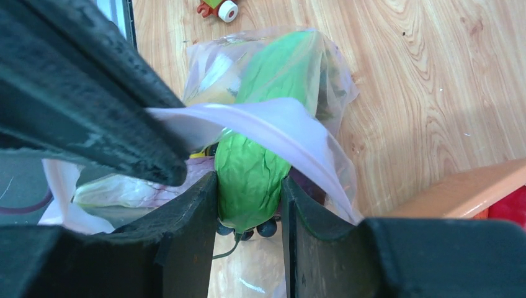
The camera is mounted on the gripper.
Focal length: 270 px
### Where is the red pepper located at [508, 209] left-right relative to the gripper fingers, and how far?
Right 10 inches.

### How far away does the red pepper located at [508, 209] sit from the point where this was shot?
About 10 inches.

